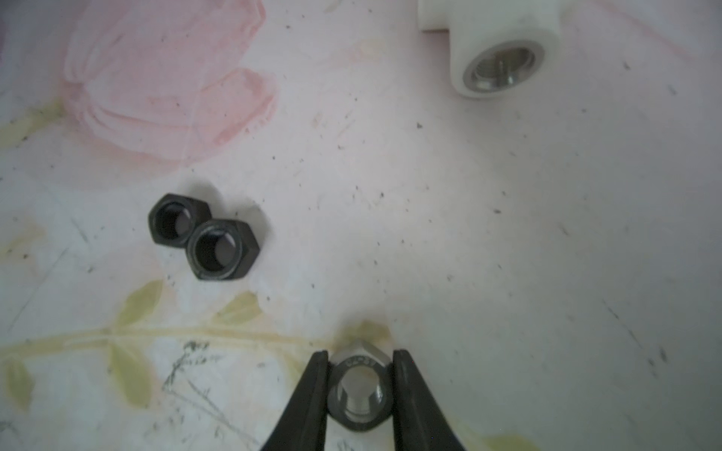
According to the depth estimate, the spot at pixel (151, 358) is 11.0 cm from the camera.
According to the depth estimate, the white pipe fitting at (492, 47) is 9.6 cm from the camera.
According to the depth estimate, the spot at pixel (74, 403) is 10.8 cm from the camera.
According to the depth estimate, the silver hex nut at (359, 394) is 9.3 cm from the camera.
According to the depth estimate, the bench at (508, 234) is 11.4 cm from the camera.
